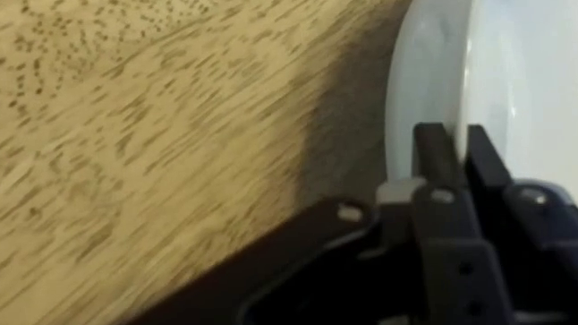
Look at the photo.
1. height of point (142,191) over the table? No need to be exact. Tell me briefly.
Relative to the table, the height of point (142,191) is 0 centimetres.
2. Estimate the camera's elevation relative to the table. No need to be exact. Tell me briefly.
The camera is 14 centimetres above the table.
